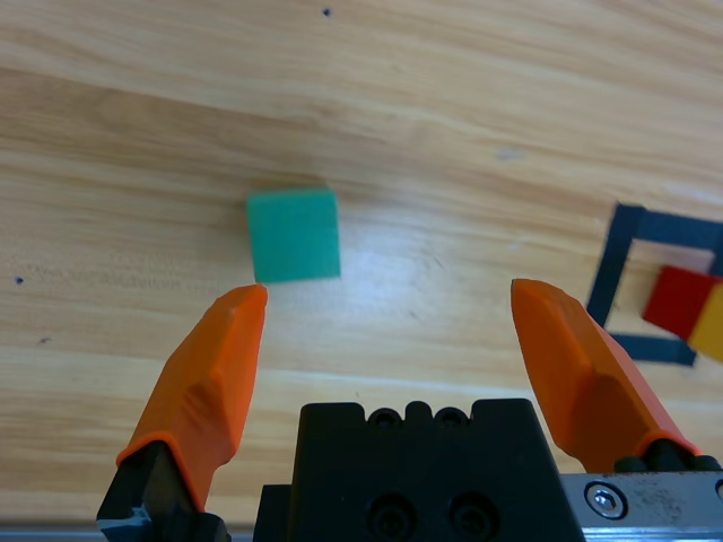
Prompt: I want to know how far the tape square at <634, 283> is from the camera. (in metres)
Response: Its depth is about 0.286 metres.

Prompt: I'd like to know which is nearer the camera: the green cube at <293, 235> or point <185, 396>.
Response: Point <185, 396> is the nearer one.

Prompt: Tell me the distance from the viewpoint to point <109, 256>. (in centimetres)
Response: I'd say 23.0 centimetres.

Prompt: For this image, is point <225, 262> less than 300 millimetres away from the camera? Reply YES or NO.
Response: YES.

